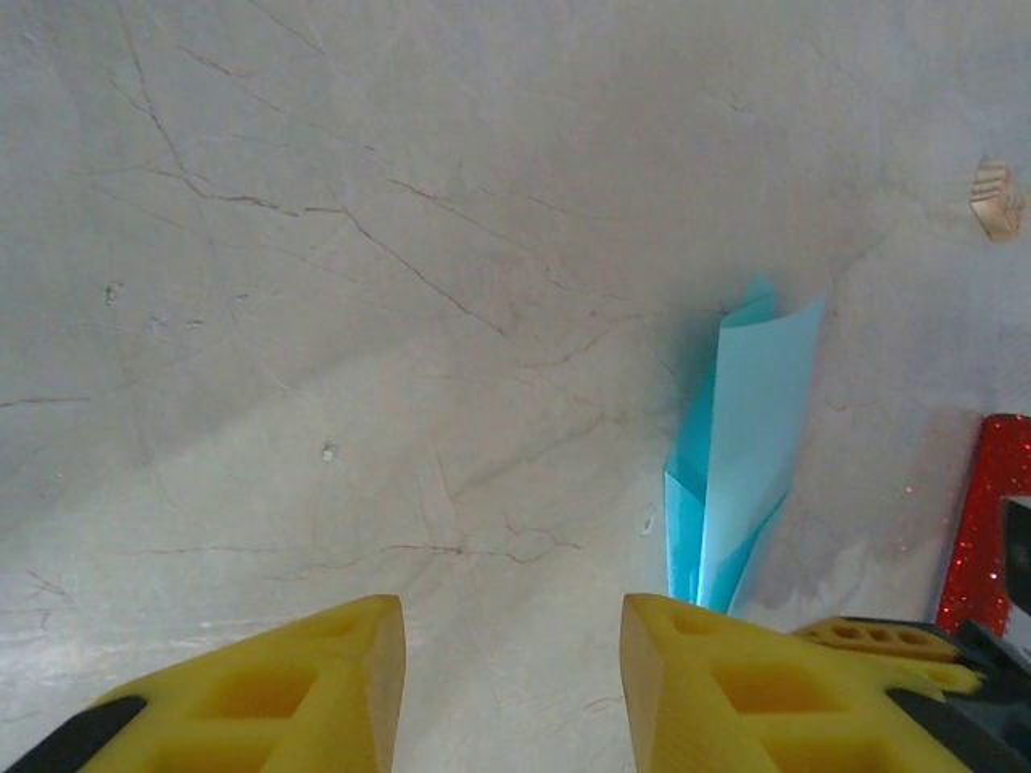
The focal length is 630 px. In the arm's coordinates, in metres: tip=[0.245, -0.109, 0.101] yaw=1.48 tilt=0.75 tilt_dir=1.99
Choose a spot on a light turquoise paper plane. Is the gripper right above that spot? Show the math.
Light turquoise paper plane: at (732, 459)
Going straight down, the gripper lands at: (292, 499)
Error right in the image ≈ 0.166 m
Error up in the image ≈ -0.010 m, ignoring height (the point only appears above the landing spot because of the viewpoint)
Image right, in the arm's axes = (cos(yaw), sin(yaw)) = (cos(1.48), sin(1.48)) = (0.091, 0.996)
Image up, in the arm's axes = (-sin(yaw), cos(yaw)) = (-0.996, 0.091)
Move = error right * image right + error up * image up = 0.166 * (0.091, 0.996) + (-0.010) * (-0.996, 0.091) = (0.025, 0.164) m
Goal = tip + move = (0.245, -0.109) + (0.025, 0.164) = (0.270, 0.055) m
Length of the move = sqrt(0.025^2 + 0.164^2) = 0.166 m
Lined up (within 0.02 m)? 0.166 >= 0.02, so no
